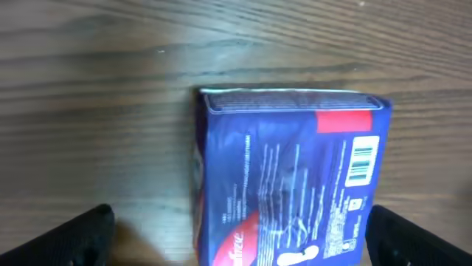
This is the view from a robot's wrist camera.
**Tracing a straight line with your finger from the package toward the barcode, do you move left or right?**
right

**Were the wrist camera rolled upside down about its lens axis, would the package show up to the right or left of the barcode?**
right

